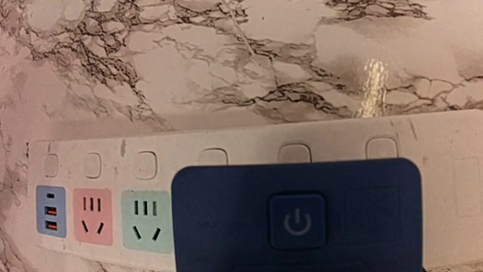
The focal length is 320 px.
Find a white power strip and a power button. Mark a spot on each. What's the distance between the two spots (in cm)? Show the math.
White power strip: at (449, 145), depth ~ 14.2 cm
Power button: at (297, 215), depth ~ 6.7 cm
Difference across the image ~ 7.7 cm
Depth difference = 14.2 - 6.7 = 7.5 cm
Total distance = sqrt(difference across the image**2 + depth difference**2) = sqrt(7.7**2 + 7.5**2) = 10.7 cm
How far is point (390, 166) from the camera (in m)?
0.069
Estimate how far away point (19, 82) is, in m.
0.236
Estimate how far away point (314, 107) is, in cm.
18.7
